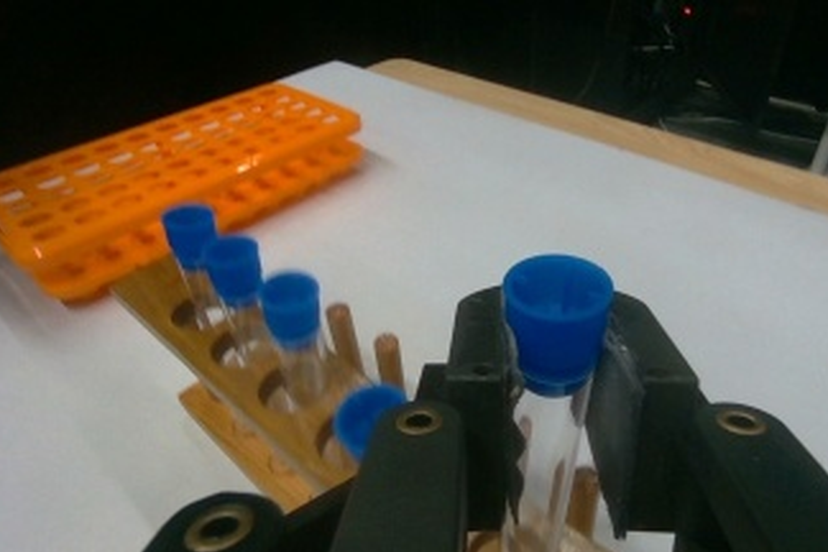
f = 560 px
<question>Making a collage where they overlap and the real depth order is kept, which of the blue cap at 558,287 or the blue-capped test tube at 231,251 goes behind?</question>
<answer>the blue-capped test tube</answer>
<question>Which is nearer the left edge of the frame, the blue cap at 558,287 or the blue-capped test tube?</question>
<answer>the blue-capped test tube</answer>
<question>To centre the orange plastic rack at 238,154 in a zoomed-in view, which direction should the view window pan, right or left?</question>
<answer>left</answer>
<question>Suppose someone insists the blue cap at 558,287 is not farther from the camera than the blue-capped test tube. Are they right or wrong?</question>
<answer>right</answer>
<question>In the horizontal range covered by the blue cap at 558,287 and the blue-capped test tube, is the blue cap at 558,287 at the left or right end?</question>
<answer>right</answer>
